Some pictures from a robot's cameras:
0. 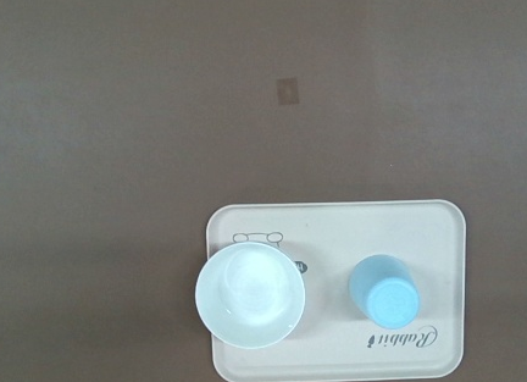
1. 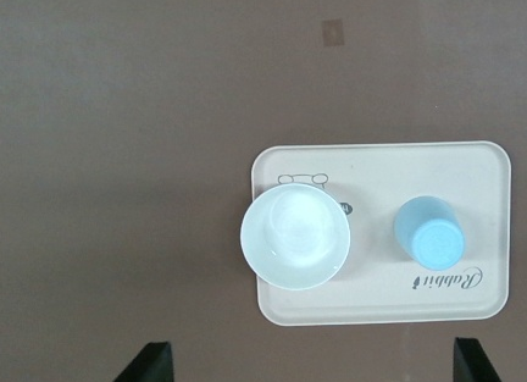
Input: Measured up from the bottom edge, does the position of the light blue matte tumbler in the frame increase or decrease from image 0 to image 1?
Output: increase
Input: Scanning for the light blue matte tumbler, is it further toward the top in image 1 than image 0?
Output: yes
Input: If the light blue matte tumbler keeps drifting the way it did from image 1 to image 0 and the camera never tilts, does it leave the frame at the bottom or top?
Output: bottom
